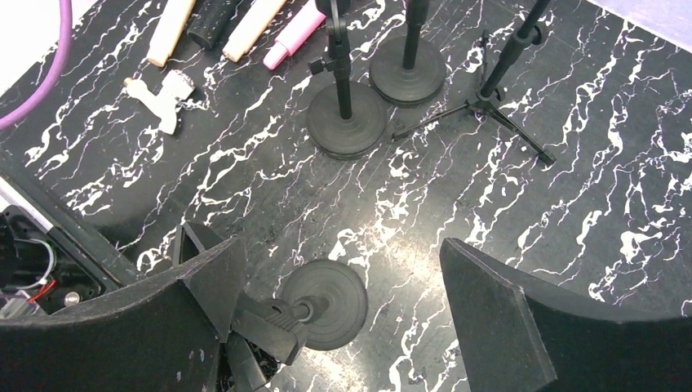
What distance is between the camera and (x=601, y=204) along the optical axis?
453mm

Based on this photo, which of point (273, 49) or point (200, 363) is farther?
point (273, 49)

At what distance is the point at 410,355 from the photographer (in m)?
0.427

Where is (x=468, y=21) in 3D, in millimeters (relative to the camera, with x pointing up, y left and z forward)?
(267, -183, 527)

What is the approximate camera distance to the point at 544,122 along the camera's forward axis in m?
0.483

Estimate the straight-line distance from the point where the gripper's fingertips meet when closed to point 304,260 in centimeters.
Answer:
32.2

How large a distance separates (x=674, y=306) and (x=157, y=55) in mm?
767

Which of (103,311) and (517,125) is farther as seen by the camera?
(517,125)

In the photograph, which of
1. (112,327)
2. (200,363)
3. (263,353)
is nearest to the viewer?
(112,327)

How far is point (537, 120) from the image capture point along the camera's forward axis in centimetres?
48.4

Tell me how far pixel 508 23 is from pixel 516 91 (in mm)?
114

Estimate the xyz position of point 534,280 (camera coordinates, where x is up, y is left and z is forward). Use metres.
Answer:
(-0.022, -0.051, 0.095)

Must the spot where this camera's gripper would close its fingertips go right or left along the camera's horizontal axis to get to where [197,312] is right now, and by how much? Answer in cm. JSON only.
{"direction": "left", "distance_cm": 4.2}

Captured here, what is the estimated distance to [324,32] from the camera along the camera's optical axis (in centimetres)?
53.9

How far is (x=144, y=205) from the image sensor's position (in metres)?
0.494

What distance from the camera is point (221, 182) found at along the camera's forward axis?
1.621ft

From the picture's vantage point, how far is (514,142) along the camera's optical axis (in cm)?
47.9

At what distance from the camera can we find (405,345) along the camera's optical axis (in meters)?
0.430

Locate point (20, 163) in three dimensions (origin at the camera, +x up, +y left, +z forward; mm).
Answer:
(54, 487, 523)

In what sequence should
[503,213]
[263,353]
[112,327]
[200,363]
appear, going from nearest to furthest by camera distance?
[112,327], [200,363], [263,353], [503,213]

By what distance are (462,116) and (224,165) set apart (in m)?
0.342

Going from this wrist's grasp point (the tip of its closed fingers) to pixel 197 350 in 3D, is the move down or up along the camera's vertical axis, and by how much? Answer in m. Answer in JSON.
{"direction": "down", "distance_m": 0.025}

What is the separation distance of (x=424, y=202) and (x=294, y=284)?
0.200 metres

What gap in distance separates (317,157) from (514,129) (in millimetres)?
266

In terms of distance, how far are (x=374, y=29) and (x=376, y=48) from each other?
33 millimetres

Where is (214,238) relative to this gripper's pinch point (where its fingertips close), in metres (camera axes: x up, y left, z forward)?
(0.000, 0.063, 0.023)

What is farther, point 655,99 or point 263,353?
point 655,99
